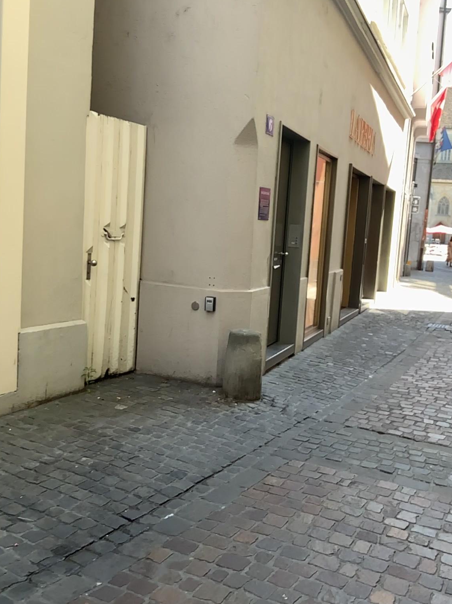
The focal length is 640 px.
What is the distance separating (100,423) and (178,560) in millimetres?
1787

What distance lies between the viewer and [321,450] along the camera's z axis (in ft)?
13.6

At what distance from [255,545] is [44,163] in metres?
2.99

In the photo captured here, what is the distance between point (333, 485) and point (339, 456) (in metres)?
0.51

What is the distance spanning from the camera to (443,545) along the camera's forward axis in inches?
115

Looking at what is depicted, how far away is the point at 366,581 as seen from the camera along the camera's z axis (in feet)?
8.49

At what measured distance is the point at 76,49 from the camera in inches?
184

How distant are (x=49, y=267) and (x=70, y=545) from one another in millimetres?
2382

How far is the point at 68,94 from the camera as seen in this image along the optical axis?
463 cm

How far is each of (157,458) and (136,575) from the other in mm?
1268

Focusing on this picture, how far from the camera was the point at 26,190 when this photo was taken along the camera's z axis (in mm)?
4368

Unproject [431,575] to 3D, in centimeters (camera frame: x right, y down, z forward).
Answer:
(86, 114, 267)

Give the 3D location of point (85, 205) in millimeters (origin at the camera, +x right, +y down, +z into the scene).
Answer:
(-1086, -750, 4977)

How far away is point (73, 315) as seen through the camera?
495 cm

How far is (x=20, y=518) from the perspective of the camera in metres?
2.97

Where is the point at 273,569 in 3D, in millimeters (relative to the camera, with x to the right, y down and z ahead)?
(196, 1098, 2637)

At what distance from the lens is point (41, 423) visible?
422cm
